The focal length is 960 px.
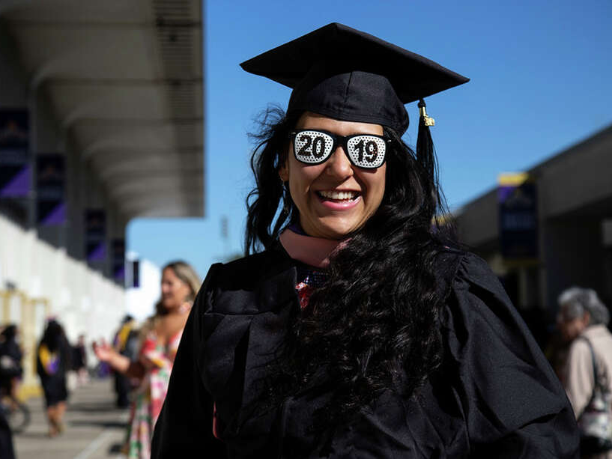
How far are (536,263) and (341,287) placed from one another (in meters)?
18.9

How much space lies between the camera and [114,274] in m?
45.3

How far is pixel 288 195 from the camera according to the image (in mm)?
2525

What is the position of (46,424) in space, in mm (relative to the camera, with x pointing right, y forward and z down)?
(-4721, 17509, 3562)

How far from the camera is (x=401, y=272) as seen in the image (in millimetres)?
2058

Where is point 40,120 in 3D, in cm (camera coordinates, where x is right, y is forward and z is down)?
(-727, 2636, -298)

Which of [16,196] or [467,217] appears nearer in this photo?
[16,196]

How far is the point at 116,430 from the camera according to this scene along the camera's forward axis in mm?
15616

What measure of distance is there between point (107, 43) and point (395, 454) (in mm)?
20818

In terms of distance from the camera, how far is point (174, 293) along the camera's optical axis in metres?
6.65

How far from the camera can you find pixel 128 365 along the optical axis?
273 inches

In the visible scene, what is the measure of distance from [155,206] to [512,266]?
106 ft

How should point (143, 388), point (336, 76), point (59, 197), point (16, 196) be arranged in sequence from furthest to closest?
point (59, 197), point (16, 196), point (143, 388), point (336, 76)

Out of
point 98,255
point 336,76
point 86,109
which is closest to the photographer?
point 336,76

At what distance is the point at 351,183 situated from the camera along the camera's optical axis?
2.19 m

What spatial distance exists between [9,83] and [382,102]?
21647 mm

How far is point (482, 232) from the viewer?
2643 centimetres

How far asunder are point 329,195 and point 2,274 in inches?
807

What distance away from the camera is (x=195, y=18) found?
1964cm

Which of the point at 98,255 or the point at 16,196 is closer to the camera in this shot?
the point at 16,196

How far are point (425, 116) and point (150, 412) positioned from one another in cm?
474

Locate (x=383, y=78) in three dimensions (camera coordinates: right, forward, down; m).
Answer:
(0.19, 2.29, -0.36)

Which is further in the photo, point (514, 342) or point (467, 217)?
point (467, 217)
